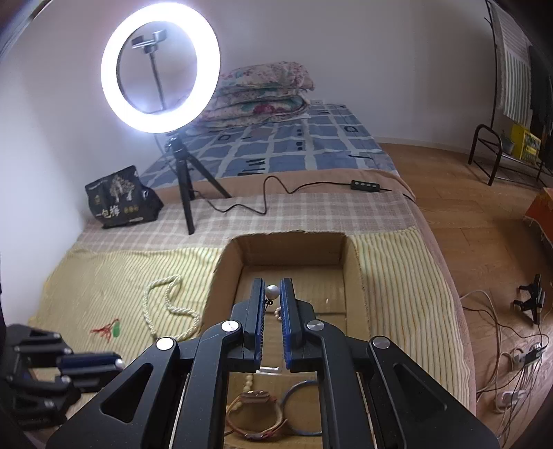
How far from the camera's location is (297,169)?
58.4 cm

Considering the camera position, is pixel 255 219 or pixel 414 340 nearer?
pixel 414 340

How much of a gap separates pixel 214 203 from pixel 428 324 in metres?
0.487

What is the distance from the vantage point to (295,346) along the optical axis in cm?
7.2

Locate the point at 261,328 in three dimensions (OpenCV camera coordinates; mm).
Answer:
(-4, 41, 82)

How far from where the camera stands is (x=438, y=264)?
0.279 meters

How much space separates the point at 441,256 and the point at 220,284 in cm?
38.4

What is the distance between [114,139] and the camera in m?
0.640

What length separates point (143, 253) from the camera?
0.394 metres

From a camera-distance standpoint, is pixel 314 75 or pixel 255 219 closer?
pixel 255 219

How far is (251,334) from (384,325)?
231 mm

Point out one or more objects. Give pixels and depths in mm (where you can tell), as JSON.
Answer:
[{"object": "brown watch", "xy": [256, 414]}, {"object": "tripod", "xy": [184, 182], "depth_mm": 405}, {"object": "beaded strand", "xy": [249, 380]}, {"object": "black bag", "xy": [121, 199], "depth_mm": 455}, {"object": "wooden floor", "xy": [467, 207]}]

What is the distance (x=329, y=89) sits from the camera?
1.214m

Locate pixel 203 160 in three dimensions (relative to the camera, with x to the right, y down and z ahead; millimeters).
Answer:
(-257, -259, 738)

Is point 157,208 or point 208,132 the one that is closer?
point 157,208

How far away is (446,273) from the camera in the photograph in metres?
0.272

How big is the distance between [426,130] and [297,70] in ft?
3.945

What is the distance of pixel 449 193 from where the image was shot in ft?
2.894
